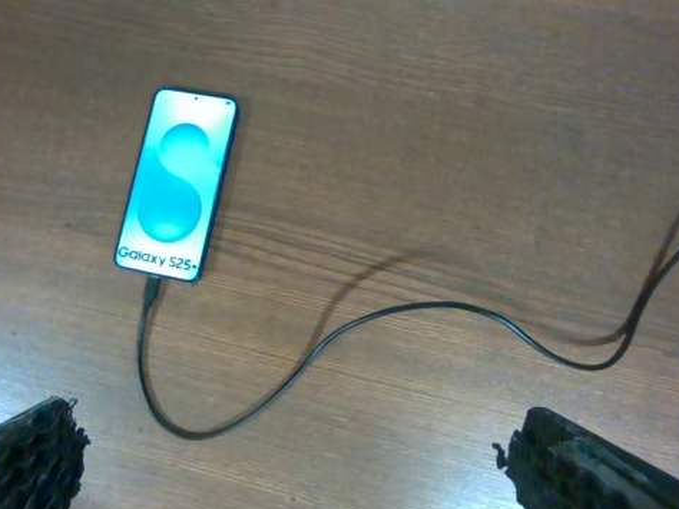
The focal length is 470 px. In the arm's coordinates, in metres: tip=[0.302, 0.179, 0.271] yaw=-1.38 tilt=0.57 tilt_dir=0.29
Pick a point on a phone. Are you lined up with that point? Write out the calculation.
Phone: at (169, 214)
Spot straight below the gripper: (325, 348)
Error right in the image ≈ -0.128 m
Error up in the image ≈ 0.108 m
Image right, in the arm's axes = (cos(yaw), sin(yaw)) = (cos(-1.38), sin(-1.38)) = (0.190, -0.982)
Image up, in the arm's axes = (-sin(yaw), cos(yaw)) = (0.982, 0.190)
Move = error right · image right + error up · image up = -0.128 · (0.190, -0.982) + 0.108 · (0.982, 0.190) = (0.082, 0.146) m
Goal = tip + move = (0.302, 0.179) + (0.082, 0.146) = (0.384, 0.325) m
Length of the move = √(0.082² + 0.146²) = 0.167 m
Lined up (within 0.02 m)? 0.167 ≥ 0.02, so no
